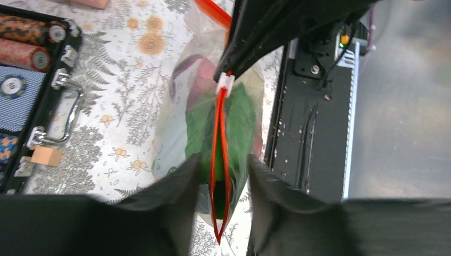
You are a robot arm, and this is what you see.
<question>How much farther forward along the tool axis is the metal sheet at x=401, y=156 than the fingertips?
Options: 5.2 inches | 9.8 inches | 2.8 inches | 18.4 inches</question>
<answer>5.2 inches</answer>
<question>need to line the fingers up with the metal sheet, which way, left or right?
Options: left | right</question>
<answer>right</answer>
